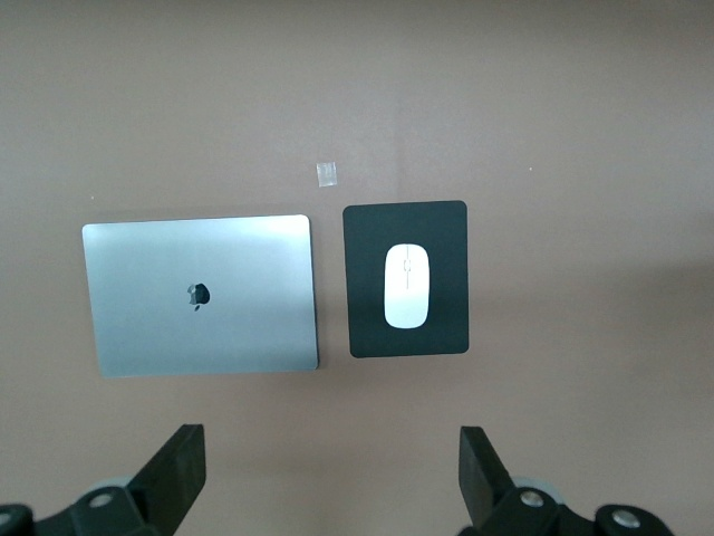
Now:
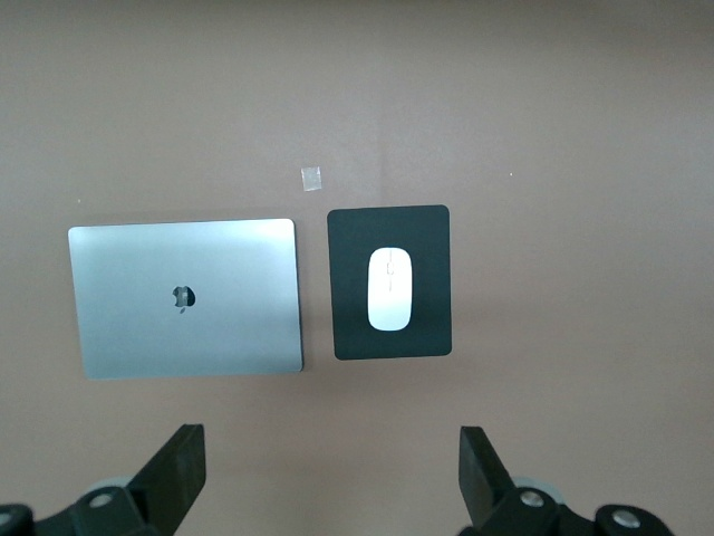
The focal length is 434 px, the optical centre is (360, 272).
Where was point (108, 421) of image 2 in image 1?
[123, 419]
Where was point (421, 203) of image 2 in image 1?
[438, 199]
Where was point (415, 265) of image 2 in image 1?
[432, 261]
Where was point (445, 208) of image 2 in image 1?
[463, 203]
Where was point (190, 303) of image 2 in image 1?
[204, 300]
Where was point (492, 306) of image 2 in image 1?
[510, 303]
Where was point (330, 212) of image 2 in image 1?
[346, 208]
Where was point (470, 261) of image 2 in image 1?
[488, 258]
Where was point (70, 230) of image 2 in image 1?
[84, 227]
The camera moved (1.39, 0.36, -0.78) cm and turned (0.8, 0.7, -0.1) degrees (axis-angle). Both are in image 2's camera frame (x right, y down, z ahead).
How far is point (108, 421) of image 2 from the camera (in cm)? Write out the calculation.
In image 1: (123, 419)
Lens distortion: small
Without the rotation = (123, 419) rotated by (-0.8, -0.7, 0.1) degrees = (115, 426)
Disparity in x = 115 - 108 = 7 px, too small to triangulate
Depth: about 61.5 cm
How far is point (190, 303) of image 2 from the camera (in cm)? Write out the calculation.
In image 1: (204, 300)
Lens distortion: small
Without the rotation = (204, 300) rotated by (-0.8, -0.7, 0.1) degrees = (198, 306)
Disparity in x = 198 - 190 = 8 px, too small to triangulate
Depth: about 58.7 cm
